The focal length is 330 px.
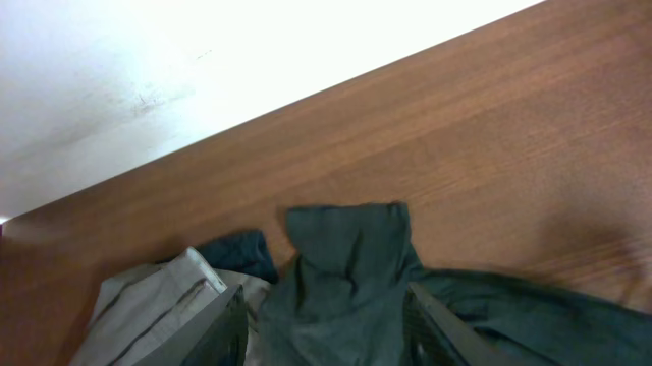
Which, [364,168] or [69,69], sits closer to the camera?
[69,69]

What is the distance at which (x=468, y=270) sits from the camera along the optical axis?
0.445 m

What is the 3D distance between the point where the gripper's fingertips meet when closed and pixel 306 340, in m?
0.374

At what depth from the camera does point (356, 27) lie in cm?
47.6

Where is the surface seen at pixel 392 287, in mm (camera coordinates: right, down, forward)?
(90, 141, 450)

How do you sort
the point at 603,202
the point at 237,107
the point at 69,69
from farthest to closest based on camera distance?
1. the point at 237,107
2. the point at 603,202
3. the point at 69,69

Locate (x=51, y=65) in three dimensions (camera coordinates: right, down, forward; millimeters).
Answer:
(-316, -136, 376)

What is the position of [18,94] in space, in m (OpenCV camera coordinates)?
(-0.371, -0.108, 0.395)

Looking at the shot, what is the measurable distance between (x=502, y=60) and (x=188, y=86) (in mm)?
492

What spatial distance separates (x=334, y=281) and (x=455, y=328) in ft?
1.347

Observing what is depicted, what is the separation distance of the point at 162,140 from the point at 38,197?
0.263 meters

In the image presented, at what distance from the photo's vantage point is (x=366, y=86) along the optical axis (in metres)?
0.567

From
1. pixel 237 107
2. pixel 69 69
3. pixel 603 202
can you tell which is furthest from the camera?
pixel 237 107

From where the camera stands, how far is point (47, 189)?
0.579 metres

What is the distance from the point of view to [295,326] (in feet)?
1.421

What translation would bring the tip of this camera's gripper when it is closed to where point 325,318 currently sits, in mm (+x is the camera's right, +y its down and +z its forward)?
(-1, 146, 345)

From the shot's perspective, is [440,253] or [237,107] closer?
[440,253]

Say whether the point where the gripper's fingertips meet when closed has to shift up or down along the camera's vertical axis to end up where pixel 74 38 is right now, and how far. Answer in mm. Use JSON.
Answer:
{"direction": "up", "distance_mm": 193}

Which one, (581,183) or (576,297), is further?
(581,183)

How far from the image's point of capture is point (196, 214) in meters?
0.551

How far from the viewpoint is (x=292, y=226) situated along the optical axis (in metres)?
0.509

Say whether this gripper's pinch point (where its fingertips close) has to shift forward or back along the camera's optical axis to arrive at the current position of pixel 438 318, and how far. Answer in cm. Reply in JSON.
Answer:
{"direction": "back", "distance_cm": 2.5}

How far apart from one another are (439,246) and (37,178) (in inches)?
25.61

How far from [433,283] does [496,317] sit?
8.5 cm

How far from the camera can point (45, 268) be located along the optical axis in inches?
22.52

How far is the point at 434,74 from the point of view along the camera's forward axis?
0.550 metres

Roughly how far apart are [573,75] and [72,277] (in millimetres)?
876
